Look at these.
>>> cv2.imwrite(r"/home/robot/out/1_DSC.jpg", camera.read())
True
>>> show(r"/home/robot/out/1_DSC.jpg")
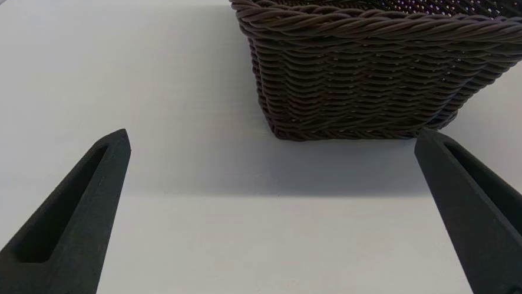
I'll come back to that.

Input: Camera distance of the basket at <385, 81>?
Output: Approximately 23.6cm.
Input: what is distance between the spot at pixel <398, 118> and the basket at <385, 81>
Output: Approximately 4.4cm.
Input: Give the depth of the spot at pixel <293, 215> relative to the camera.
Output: Approximately 23.2cm.
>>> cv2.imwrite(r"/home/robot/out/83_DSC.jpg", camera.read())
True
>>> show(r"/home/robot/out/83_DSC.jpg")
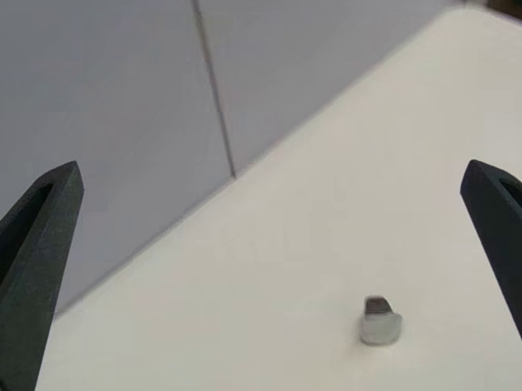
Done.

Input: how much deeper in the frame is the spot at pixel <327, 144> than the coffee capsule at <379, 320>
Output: Approximately 16.4cm.
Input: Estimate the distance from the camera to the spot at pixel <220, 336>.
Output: Approximately 42.6cm.
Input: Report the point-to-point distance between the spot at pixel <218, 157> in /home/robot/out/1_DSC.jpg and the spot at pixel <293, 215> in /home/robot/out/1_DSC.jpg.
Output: Approximately 7.2cm.
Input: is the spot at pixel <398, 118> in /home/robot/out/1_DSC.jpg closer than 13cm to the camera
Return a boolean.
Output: False
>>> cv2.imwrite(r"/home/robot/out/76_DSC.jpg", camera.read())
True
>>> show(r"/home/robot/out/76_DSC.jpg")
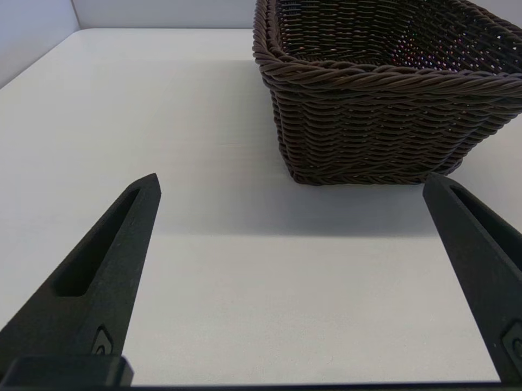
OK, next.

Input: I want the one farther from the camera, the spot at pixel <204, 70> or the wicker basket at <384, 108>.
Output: The spot at pixel <204, 70>.
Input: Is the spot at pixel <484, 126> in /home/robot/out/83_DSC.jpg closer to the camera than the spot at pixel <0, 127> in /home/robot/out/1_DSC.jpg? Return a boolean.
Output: False
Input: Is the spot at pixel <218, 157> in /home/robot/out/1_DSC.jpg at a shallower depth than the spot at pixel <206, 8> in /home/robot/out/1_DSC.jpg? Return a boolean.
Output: True
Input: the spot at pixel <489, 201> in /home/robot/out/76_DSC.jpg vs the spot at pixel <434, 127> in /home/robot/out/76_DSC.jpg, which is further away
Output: The spot at pixel <489, 201> in /home/robot/out/76_DSC.jpg.
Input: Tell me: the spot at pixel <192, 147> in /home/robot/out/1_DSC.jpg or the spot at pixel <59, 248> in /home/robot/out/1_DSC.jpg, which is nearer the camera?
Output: The spot at pixel <59, 248> in /home/robot/out/1_DSC.jpg.
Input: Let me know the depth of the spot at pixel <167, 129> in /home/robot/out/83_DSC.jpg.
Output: Approximately 41.8cm.
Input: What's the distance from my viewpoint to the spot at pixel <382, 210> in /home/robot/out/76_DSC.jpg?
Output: Approximately 26.1cm.
